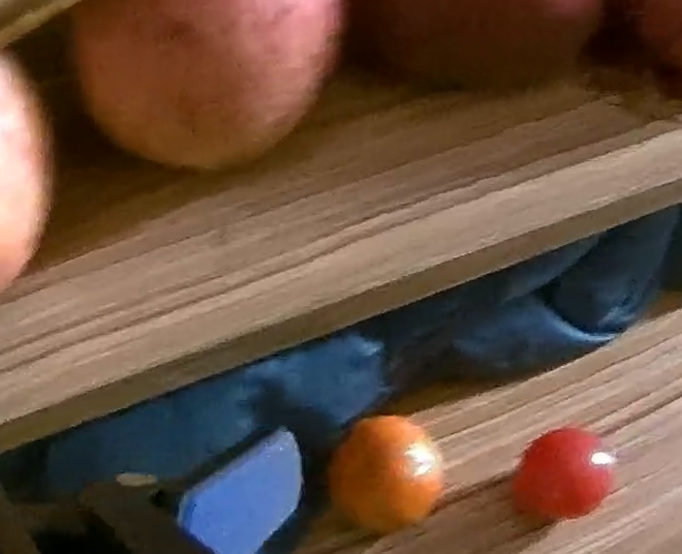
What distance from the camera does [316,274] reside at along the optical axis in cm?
16.4

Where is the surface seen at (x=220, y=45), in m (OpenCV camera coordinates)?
(-0.025, -0.045, 0.146)

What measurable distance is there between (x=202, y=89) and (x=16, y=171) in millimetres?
42

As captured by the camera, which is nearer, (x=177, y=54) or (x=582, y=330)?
(x=177, y=54)

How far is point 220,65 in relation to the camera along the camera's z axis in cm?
14.8

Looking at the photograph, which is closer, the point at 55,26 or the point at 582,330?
the point at 55,26

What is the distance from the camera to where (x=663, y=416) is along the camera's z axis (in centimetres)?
20.3

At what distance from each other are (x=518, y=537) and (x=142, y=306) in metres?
0.11

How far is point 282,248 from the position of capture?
0.17 metres

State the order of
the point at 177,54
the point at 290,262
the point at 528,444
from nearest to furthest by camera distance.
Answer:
the point at 177,54 < the point at 290,262 < the point at 528,444

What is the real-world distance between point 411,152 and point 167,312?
0.07 meters

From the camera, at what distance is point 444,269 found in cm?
16.6

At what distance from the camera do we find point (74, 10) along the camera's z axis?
0.491ft

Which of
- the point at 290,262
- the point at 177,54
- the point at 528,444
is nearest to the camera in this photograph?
the point at 177,54

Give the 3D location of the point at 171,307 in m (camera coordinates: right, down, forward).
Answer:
(-0.037, 0.007, 0.163)

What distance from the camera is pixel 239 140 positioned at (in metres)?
0.16

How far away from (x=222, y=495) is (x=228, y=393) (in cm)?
5.1

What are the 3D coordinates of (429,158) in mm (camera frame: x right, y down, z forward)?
(21, -28, 179)

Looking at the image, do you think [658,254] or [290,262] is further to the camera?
[658,254]

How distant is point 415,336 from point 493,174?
0.143 feet

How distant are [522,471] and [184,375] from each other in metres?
0.09

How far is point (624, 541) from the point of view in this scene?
18.4 cm

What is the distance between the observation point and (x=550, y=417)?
20.8cm
